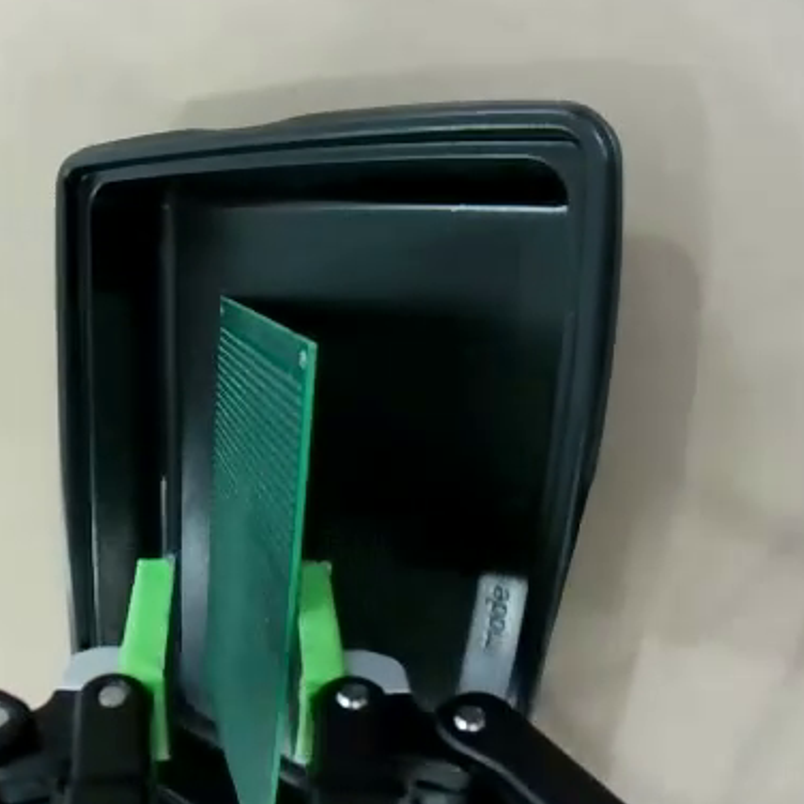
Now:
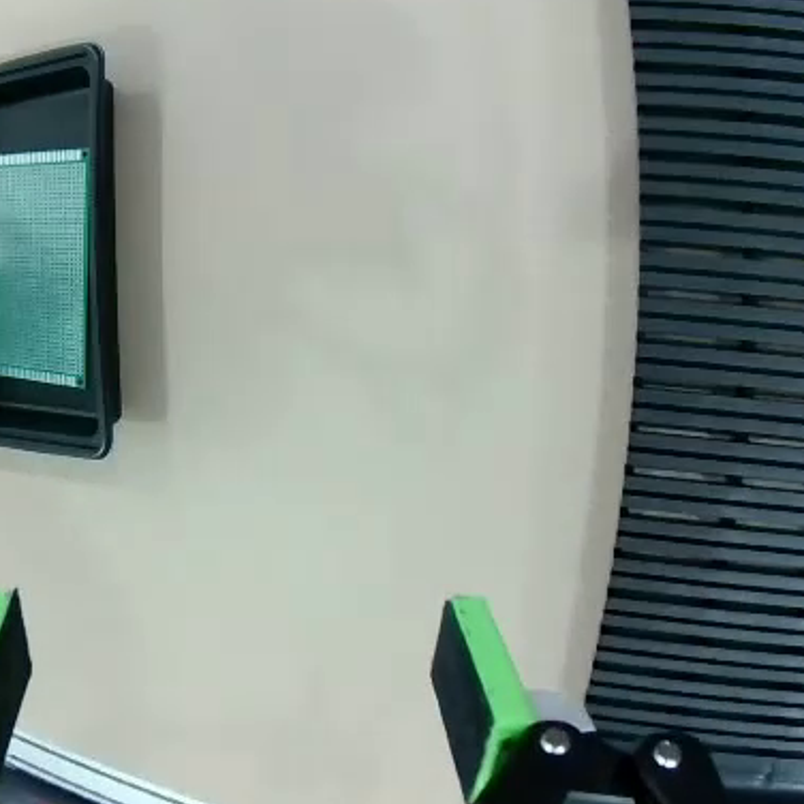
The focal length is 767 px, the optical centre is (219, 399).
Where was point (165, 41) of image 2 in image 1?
[711, 126]
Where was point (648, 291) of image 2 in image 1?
out of view
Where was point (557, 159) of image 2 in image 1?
out of view
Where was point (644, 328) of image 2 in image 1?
out of view
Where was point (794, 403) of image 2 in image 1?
out of view
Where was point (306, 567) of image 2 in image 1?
out of view
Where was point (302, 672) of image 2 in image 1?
out of view
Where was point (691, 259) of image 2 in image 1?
out of view
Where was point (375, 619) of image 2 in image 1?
out of view
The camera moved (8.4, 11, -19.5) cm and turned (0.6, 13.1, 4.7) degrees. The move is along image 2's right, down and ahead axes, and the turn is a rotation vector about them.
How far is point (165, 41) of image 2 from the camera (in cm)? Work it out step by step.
Same point in image 1: (711, 126)
Lens distortion: too large to triangulate
Depth by eye ≈ 32.9 cm
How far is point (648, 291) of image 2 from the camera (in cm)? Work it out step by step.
Same point in image 1: out of view, so can't triangulate
Depth by eye ≈ 23.6 cm
